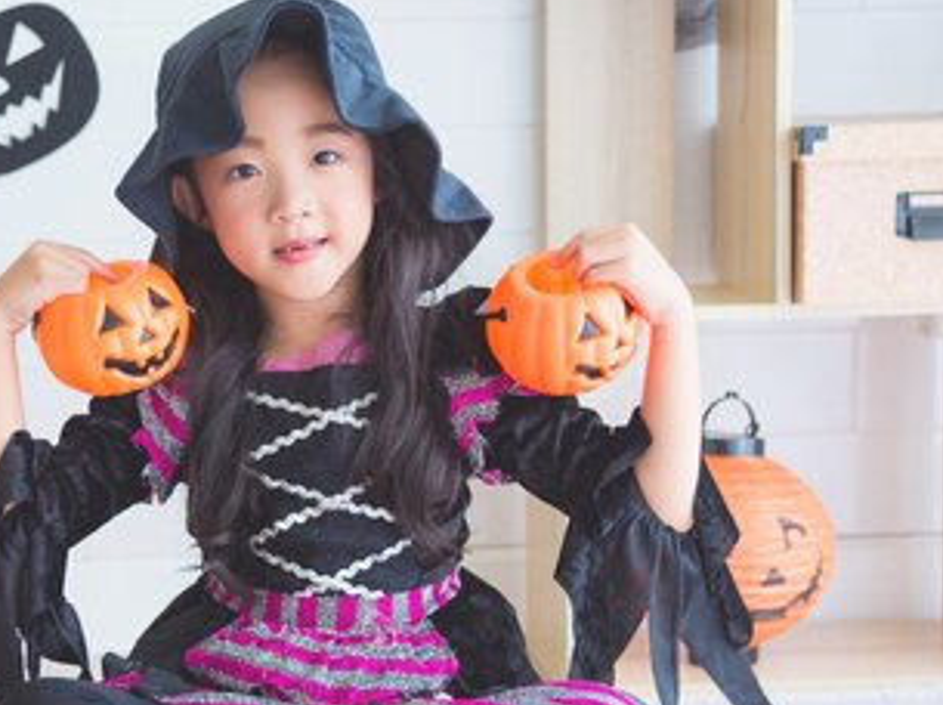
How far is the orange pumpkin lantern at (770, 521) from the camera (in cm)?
292.2
